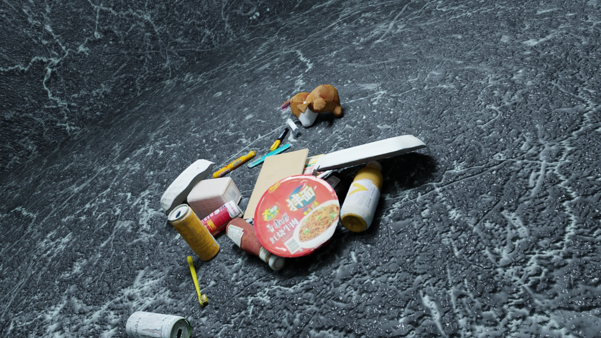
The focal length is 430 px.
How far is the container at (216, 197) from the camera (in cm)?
120.1
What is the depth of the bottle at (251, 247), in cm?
97.9
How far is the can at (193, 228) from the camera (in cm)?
104.4
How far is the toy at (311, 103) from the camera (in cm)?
137.6
